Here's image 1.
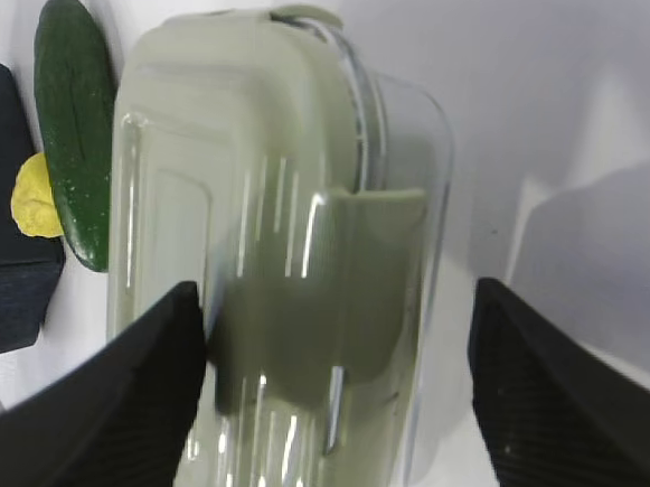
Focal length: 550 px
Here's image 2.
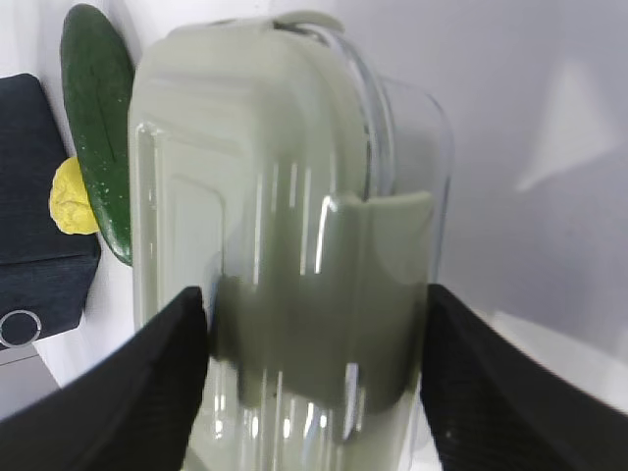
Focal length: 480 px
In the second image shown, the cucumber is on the left.
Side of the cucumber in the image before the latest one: left.
